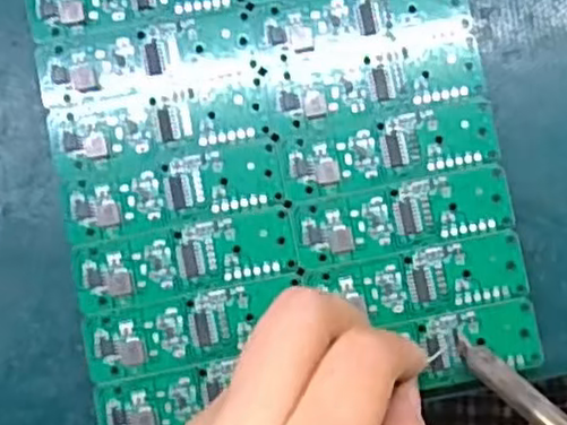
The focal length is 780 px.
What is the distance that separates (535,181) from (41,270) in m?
0.164

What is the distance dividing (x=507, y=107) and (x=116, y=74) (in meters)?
0.127

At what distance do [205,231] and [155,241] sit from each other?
16mm

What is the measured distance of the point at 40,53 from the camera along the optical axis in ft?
0.844

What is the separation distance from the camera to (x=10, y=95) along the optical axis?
0.271 metres

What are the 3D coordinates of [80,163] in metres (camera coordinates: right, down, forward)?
(-0.062, -0.015, 0.254)

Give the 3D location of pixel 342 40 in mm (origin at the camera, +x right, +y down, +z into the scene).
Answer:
(19, -55, 249)

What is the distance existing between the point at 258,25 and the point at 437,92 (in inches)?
2.40

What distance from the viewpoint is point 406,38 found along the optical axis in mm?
247

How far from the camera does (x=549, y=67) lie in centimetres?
25.3

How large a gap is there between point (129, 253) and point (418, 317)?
92 mm

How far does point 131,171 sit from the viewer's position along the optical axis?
0.253 meters

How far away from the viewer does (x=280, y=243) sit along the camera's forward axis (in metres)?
0.246

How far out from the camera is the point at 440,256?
0.787ft

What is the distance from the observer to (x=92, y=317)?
0.817 feet

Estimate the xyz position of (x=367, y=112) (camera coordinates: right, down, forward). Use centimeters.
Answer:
(2.7, -3.2, 24.6)

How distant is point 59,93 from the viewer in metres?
0.257

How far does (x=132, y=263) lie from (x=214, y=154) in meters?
0.042
